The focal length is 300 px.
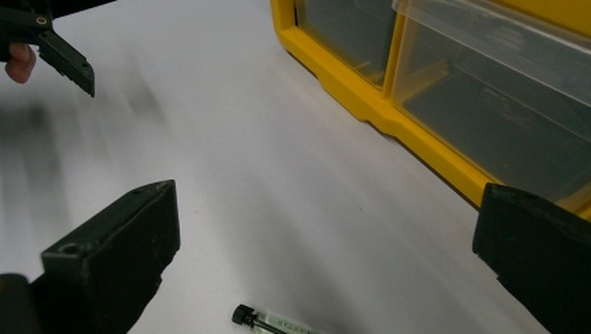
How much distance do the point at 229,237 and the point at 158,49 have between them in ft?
0.774

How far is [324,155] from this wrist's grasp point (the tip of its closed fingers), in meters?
0.107

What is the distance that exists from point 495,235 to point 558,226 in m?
0.017

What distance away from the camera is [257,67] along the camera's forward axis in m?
0.286

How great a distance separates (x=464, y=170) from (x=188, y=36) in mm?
299

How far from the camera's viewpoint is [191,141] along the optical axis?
0.236 meters

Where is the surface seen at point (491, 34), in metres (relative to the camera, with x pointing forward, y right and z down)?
(0.118, 0.077, -0.052)

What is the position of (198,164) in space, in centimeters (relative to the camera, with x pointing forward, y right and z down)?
(22.1, -7.0, -0.1)

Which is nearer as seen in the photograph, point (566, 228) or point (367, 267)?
point (566, 228)

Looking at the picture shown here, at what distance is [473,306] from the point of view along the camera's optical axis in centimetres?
15.4

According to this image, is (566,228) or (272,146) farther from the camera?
(272,146)

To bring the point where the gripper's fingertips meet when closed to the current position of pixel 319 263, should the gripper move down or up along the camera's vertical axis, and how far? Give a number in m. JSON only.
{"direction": "down", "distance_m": 0.049}

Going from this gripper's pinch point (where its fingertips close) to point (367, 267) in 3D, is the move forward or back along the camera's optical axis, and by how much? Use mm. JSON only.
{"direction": "forward", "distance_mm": 57}

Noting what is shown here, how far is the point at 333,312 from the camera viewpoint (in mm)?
156

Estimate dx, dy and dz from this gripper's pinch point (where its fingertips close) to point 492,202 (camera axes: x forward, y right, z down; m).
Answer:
(-0.031, 0.045, 0.003)

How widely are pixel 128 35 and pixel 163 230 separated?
34.2cm

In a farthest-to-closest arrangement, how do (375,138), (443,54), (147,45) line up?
(147,45), (375,138), (443,54)

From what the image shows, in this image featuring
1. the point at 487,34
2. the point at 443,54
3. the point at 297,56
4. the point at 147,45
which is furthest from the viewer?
the point at 147,45

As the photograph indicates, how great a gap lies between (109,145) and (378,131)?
211 millimetres

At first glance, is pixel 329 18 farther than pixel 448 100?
Yes

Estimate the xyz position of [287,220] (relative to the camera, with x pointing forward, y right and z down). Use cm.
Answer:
(19.0, -0.4, 3.4)

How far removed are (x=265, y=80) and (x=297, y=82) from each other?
0.030 meters

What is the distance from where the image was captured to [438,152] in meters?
0.184

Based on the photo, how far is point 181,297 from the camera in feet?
0.548

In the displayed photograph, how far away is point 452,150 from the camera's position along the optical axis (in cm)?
18.2

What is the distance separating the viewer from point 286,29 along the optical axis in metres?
0.276

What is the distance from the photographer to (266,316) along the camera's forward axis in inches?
6.10
